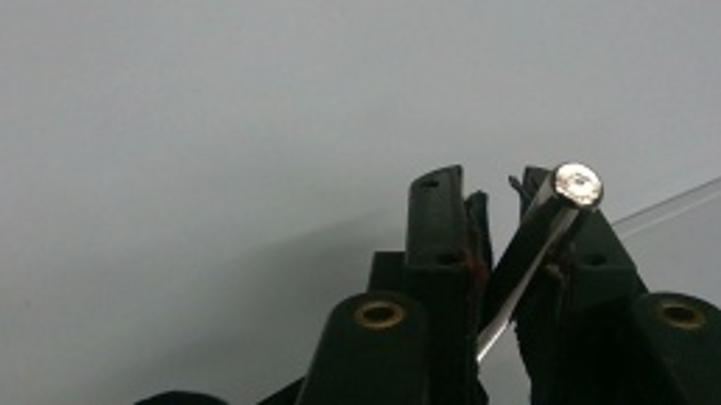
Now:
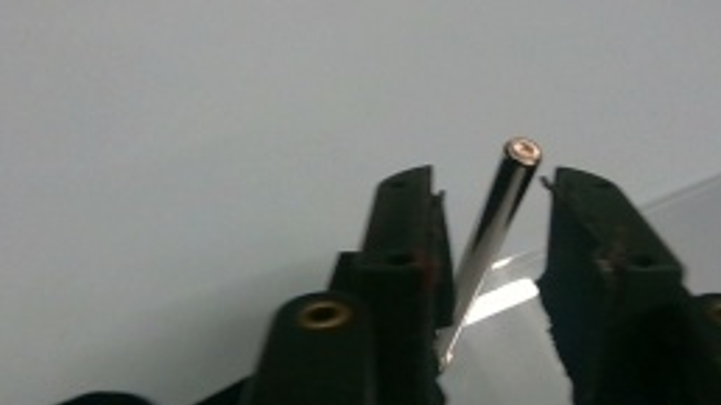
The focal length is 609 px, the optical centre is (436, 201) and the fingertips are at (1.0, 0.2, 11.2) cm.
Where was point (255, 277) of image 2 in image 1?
[271, 250]
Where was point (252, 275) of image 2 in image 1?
[266, 246]
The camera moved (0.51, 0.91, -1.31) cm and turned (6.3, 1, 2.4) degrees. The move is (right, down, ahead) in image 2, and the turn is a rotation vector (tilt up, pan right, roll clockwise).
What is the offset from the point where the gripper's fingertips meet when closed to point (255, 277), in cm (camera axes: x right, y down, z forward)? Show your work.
Same point in image 1: (271, 250)
Lens distortion: small
Without the rotation = (271, 250) rotated by (-6.3, -1, -2.4) degrees = (260, 326)
Shift in y = 326 − 277 = 49 px
Pixels from centre = 326 − 201 = 125 px
Depth = (focal length × move down − pixels from centre × move ahead) / shift = (609 × 0.91 − 125 × (-1.31)) / 49 = (554.19 − (-163.75)) / 49 = 717.94 / 49 = 14.7 cm
Right of the camera = (x − centre x) × depth / focal length = (255 − 436) × 14.7 / 609 = -4.4 cm
Down from the camera = (y − centre y) × depth / focal length = (277 − 201) × 14.7 / 609 = 1.8 cm
Offset = (right, down, depth) − fingertips = (-4.4, 1.8, 14.7) − (1.0, 0.2, 11.2) = (-5.4, 1.6, 3.5) cm
Between the fingers? no
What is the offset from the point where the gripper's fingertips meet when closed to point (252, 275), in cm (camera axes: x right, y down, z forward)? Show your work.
Same point in image 1: (266, 246)
Lens distortion: small
Without the rotation = (266, 246) rotated by (-6.3, -1, -2.4) degrees = (255, 322)
Shift in y = 322 − 275 = 47 px
Pixels from centre = 322 − 201 = 121 px
Depth = (focal length × move down − pixels from centre × move ahead) / shift = (609 × 0.91 − 121 × (-1.31)) / 47 = (554.19 − (-158.51)) / 47 = 712.7 / 47 = 15.2 cm
Right of the camera = (x − centre x) × depth / focal length = (252 − 436) × 15.2 / 609 = -4.6 cm
Down from the camera = (y − centre y) × depth / focal length = (275 − 201) × 15.2 / 609 = 1.8 cm
Offset = (right, down, depth) − fingertips = (-4.6, 1.8, 15.2) − (1.0, 0.2, 11.2) = (-5.6, 1.6, 4.0) cm
Between the fingers? no
